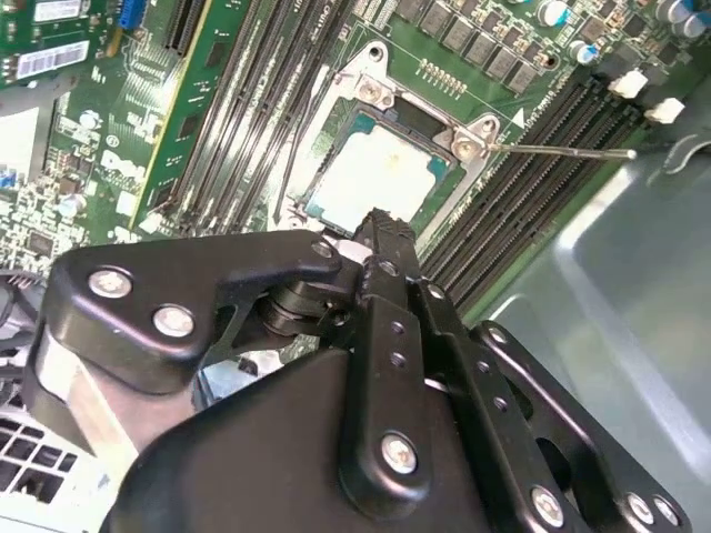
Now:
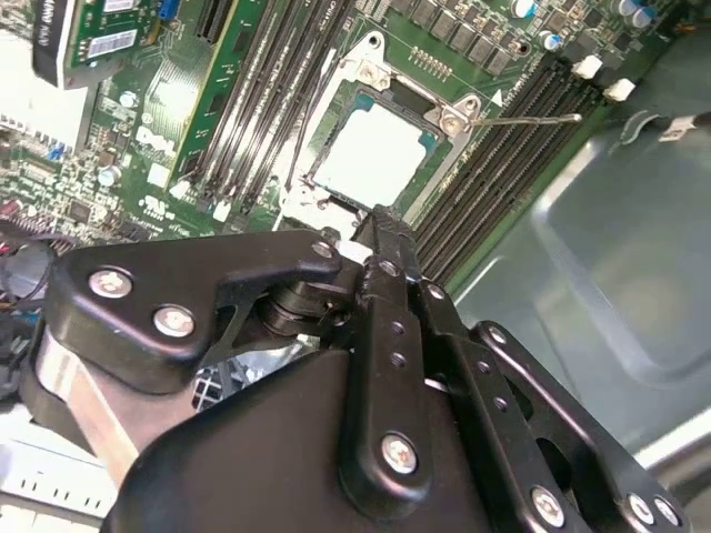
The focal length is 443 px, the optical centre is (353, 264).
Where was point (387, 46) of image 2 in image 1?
[390, 58]
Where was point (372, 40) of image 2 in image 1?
[373, 52]
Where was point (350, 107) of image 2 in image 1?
[347, 128]
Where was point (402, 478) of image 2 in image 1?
on the gripper
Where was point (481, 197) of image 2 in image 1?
[498, 229]
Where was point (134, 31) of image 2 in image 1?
[86, 43]
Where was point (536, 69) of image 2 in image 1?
[564, 85]
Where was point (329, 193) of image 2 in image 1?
[323, 225]
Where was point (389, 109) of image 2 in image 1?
[393, 131]
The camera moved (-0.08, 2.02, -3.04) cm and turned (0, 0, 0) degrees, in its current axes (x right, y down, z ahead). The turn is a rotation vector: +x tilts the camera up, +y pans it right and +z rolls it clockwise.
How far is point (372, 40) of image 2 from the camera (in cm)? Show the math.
Match in image 1: (373, 52)
Lens distortion: small
With the camera's turn undone = (373, 52) rotated by (0, 0, 0) degrees = (373, 52)
Disparity in y = 52 − 40 = 12 px
Pixels from centre = 52 − 264 = -212 px
Depth = (focal length × move down − pixels from centre × move ahead) ÷ disparity = (443 × 2.02 − (-212) × (-3.04)) ÷ 12 = (894.86 − 644.48) ÷ 12 = 250.38 ÷ 12 = 20.9 cm
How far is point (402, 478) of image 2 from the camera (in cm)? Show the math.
Match in image 1: it moves with the camera, so can't triangulate
Depth by eye ≈ 5.8 cm
